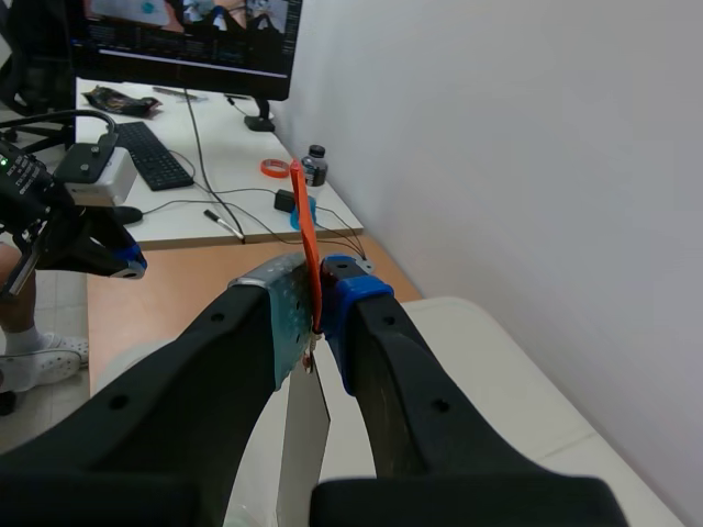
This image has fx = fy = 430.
What's the distance from my viewpoint to the plate seen at column 259, row 474 in millimetres? Answer in a sentence.
Answer:
The plate seen at column 259, row 474 is at a depth of 400 mm.
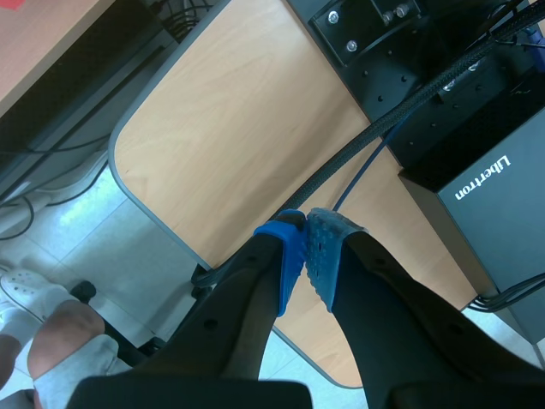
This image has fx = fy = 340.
What's the distance from my viewpoint to the spot at column 190, row 217 in millimetres? Answer in a sentence.
Answer:
The spot at column 190, row 217 is at a depth of 362 mm.
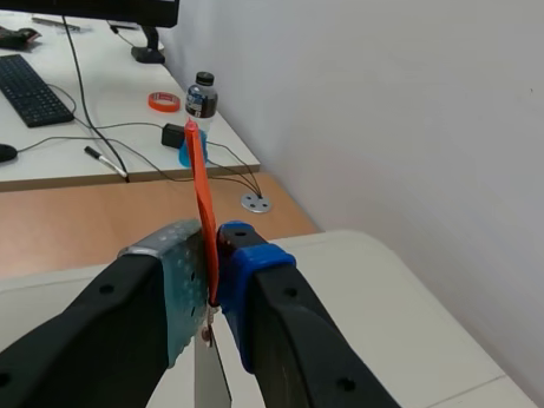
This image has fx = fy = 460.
What's the distance from my viewpoint to the keyboard seen at column 25, row 89 in millimetres? Answer in a sentence.
Answer:
The keyboard seen at column 25, row 89 is at a depth of 1195 mm.
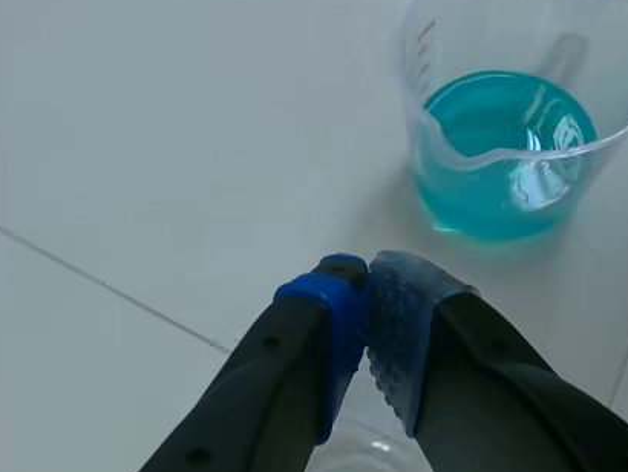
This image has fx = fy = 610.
What's the distance from my viewpoint to the spot at column 503, row 468 in millimetres? Answer in a sentence.
Answer:
The spot at column 503, row 468 is at a depth of 75 mm.
